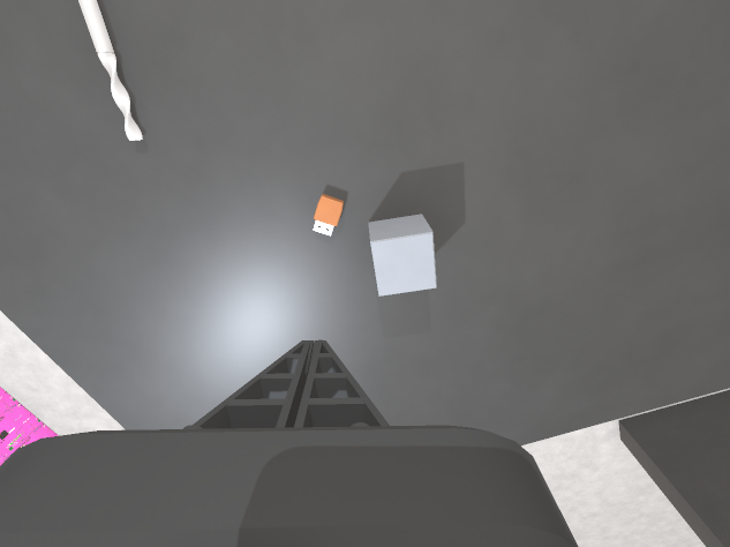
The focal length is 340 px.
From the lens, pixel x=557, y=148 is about 9.2 inches away.
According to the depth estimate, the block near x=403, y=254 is 8.7 inches from the camera.
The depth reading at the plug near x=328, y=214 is 9.6 inches.
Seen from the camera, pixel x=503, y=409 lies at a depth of 13.5 inches.
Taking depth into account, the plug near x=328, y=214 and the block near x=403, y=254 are 2.5 inches apart.
